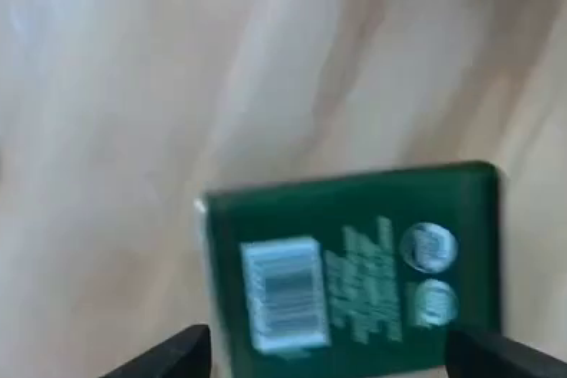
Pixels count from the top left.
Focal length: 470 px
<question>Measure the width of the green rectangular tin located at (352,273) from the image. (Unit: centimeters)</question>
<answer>Close to 7.8 cm.</answer>
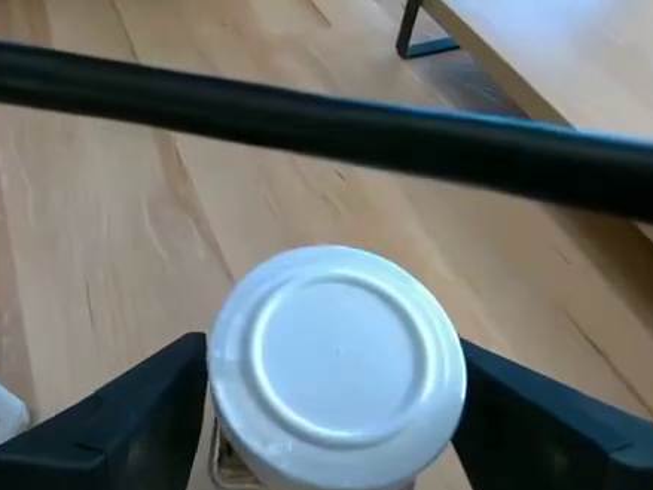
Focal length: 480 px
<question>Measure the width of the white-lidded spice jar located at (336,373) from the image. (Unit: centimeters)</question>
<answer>Close to 4.4 cm.</answer>
